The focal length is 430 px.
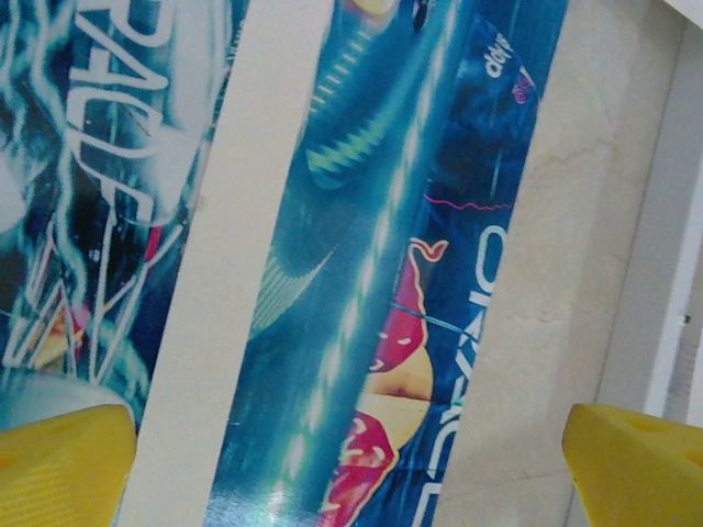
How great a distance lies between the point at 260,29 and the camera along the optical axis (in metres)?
0.136

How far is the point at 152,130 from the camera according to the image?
123 millimetres

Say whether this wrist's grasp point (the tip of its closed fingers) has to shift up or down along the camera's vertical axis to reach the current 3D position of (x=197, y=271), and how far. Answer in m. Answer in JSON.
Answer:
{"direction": "up", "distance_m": 0.033}

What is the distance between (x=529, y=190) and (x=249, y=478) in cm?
17.0

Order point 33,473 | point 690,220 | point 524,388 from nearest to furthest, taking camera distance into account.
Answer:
point 33,473 → point 524,388 → point 690,220

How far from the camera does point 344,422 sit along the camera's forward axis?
0.159m

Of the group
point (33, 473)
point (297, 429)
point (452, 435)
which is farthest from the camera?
point (452, 435)

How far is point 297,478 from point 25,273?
10.7 centimetres

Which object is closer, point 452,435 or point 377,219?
point 377,219

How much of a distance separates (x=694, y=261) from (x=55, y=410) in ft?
0.971

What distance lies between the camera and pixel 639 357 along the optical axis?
0.229 metres

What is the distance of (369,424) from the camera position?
0.165 m

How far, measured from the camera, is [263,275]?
14.1 centimetres

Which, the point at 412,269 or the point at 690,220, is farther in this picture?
the point at 690,220

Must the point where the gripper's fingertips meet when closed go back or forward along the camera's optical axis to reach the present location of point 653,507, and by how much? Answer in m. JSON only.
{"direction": "back", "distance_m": 0.024}

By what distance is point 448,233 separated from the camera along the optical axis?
17.7 cm

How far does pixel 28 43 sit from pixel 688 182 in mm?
296

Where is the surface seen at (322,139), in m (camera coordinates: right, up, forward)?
(-0.008, 0.043, 0.148)

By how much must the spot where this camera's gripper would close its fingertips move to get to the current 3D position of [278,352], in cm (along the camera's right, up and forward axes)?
(-2.3, 0.5, 5.3)

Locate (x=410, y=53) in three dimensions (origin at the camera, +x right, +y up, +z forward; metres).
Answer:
(0.025, 0.080, 0.162)

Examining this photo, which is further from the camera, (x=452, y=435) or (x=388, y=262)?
(x=452, y=435)

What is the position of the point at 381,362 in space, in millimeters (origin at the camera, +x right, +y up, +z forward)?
(14, -38, 166)

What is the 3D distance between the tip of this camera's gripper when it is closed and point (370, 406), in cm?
7.5

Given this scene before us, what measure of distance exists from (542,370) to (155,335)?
18.1 centimetres

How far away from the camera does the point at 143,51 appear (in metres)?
0.120

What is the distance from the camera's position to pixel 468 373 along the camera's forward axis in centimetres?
18.9

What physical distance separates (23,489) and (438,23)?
0.186 m
